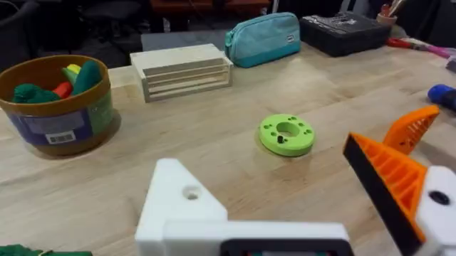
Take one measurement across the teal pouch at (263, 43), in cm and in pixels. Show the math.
Actual size ≈ 10.5 cm
Edge pixels: (256, 17), (268, 60)
Size in the image = sqrt((268 - 256)^2 + (60 - 17)^2) = 45 px
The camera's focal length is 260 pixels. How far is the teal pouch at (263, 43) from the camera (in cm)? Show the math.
Depth = focal length * actual size / size in the image = 260 * 10.5 / 45 = 60.7 cm
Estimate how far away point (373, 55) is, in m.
0.73
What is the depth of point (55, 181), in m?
0.34
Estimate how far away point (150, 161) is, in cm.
37.8
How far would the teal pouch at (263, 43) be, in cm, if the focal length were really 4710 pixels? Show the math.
Depth = focal length * actual size / size in the image = 4710 * 10.5 / 45 = 1099.0 cm
